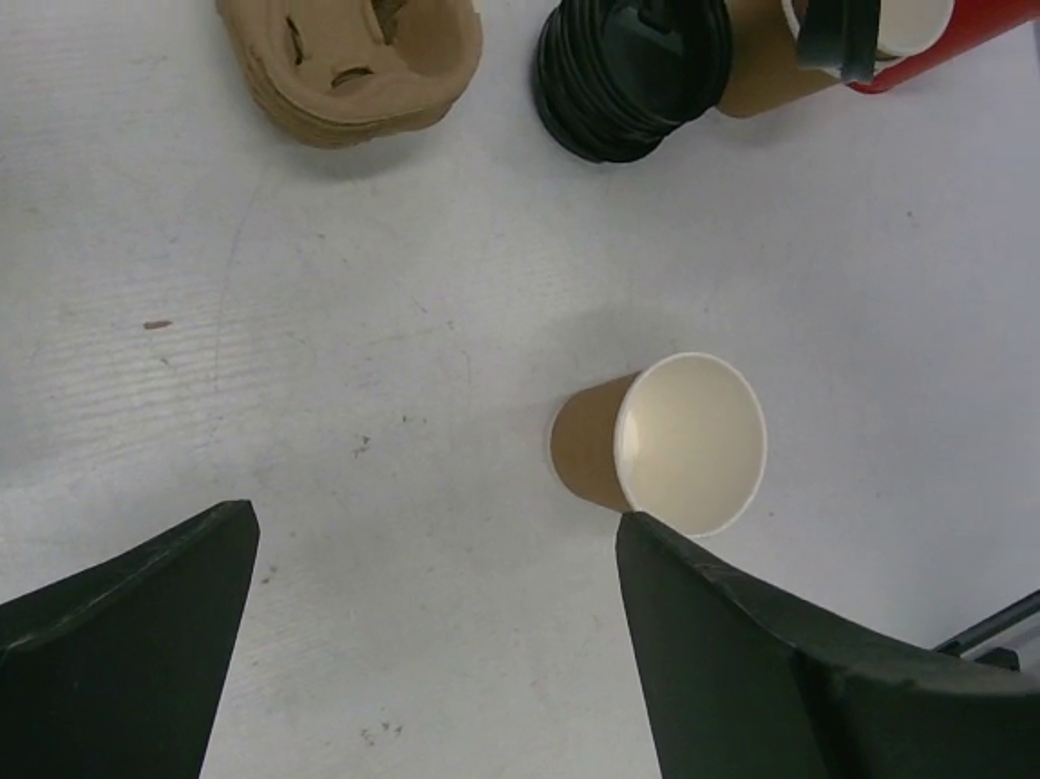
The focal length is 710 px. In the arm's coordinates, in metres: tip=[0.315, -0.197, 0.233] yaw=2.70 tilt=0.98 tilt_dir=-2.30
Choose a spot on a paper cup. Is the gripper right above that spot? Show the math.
Paper cup: at (664, 441)
Spot straight below the gripper: (279, 489)
Offset right in the picture ~ 0.221 m
Offset up in the picture ~ 0.028 m
Picture right, in the arm's axes = (cos(yaw), sin(yaw)) = (cos(2.70), sin(2.70)) = (-0.904, 0.427)
Picture up, in the arm's axes = (-sin(yaw), cos(yaw)) = (-0.427, -0.904)
Move = offset right * picture right + offset up * picture up = 0.221 * (-0.904, 0.427) + 0.028 * (-0.427, -0.904) = (-0.212, 0.069) m
Goal = tip + move = (0.315, -0.197) + (-0.212, 0.069) = (0.103, -0.128) m
Distance to move = sqrt((-0.212)**2 + 0.069**2) = 0.223 m
Lined up (within 0.02 m)? 0.223 >= 0.02, so no
